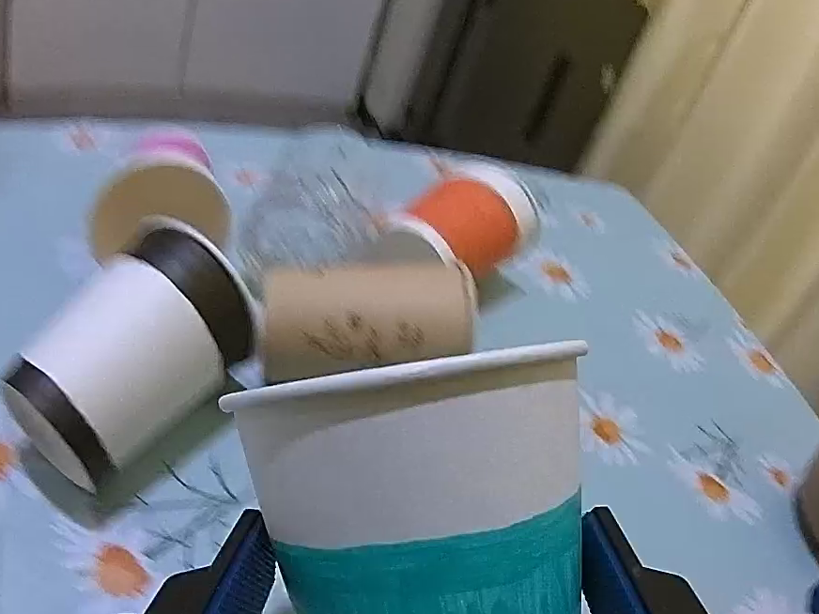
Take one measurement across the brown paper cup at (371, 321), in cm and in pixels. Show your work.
Real size ≈ 8.7 cm
Endpoints: (264, 326), (474, 317)
Size in the image = √((474 - 264)² + (326 - 317)²) = 210 px
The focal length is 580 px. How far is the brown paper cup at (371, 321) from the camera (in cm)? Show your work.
Distance = focal length × real size / size in the image = 580 × 8.7 / 210 = 24.0 cm
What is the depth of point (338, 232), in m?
0.282
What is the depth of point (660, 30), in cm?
102.8
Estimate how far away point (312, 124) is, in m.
1.482
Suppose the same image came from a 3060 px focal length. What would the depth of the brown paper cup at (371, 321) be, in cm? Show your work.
Distance = focal length × real size / size in the image = 3060 × 8.7 / 210 = 126.8 cm
